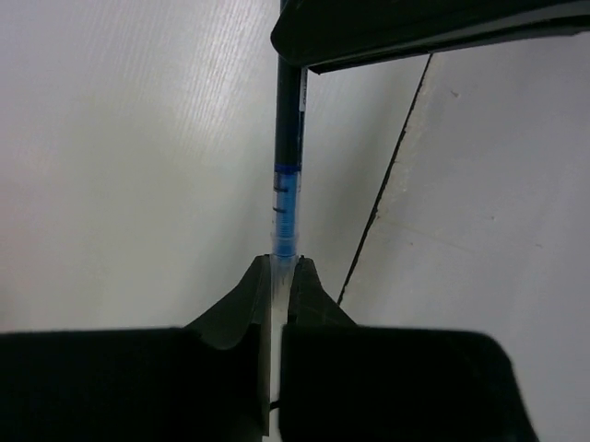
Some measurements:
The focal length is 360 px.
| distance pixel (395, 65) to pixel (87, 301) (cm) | 40.8 |
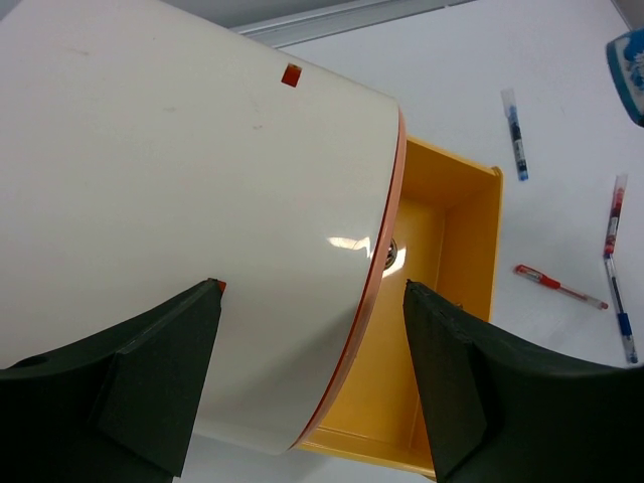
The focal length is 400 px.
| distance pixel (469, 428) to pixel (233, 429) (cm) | 11.1 |
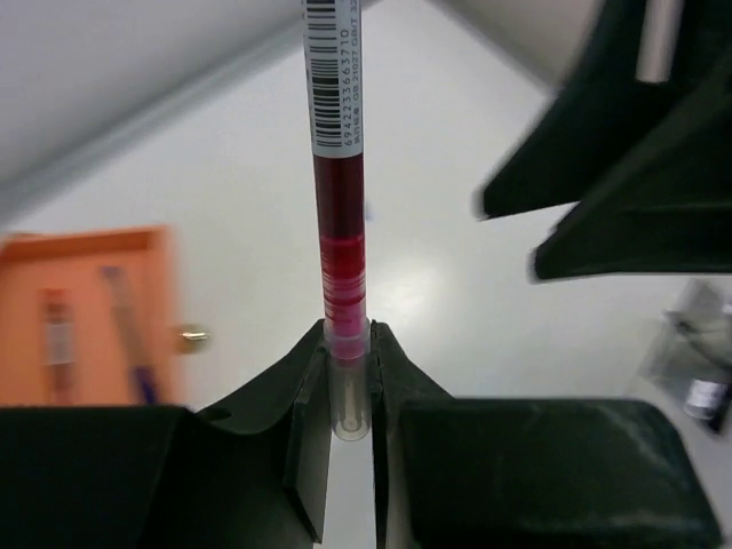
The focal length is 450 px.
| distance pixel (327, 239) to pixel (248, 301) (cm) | 47.7 |
